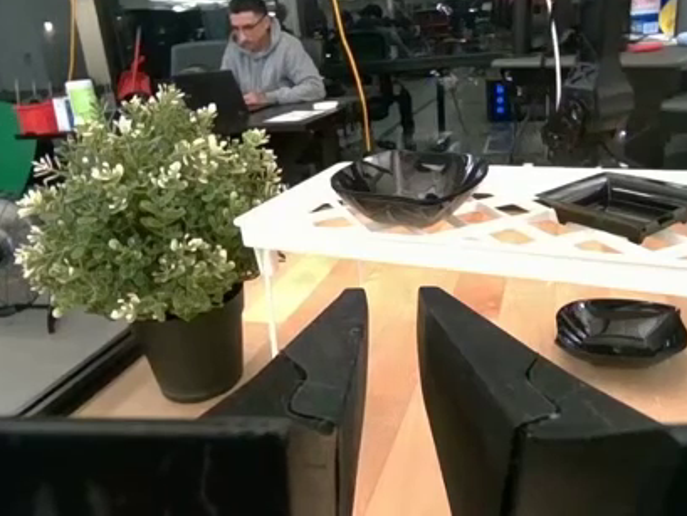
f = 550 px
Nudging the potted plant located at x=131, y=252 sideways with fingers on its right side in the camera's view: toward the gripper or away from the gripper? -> away from the gripper
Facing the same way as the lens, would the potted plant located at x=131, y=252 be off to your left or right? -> left
